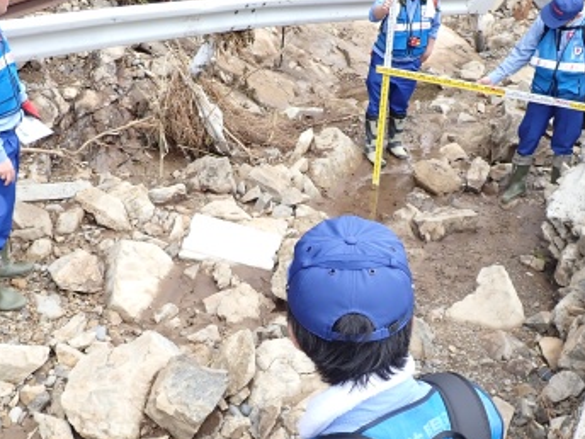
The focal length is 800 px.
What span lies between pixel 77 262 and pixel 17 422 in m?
1.08

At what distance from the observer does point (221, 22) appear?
5782 mm

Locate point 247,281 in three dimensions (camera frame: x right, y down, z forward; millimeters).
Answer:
(-258, 354, 4527)

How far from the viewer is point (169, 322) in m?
4.14

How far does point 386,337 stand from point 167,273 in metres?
2.95

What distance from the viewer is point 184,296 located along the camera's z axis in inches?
171

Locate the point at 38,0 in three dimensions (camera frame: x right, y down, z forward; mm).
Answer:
(-1895, -1624, 5944)

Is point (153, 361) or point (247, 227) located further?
point (247, 227)

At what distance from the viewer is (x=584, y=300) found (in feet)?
14.1

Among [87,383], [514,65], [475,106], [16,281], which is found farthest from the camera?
[475,106]

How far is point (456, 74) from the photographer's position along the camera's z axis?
8109 mm

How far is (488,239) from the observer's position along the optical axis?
567 cm

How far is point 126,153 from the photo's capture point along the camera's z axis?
5.49m

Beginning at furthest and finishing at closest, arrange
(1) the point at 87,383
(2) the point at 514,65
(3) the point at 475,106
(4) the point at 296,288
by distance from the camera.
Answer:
(3) the point at 475,106, (2) the point at 514,65, (1) the point at 87,383, (4) the point at 296,288

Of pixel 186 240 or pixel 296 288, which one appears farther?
pixel 186 240

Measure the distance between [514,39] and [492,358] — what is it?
18.5 ft

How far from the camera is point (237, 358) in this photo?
365 centimetres

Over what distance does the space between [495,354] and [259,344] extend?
127 centimetres

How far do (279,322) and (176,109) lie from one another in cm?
205

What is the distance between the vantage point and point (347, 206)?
233 inches

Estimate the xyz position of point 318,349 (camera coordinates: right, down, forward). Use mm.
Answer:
(54, 272, 1663)

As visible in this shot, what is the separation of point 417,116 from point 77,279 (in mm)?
4228

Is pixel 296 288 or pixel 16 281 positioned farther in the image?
pixel 16 281
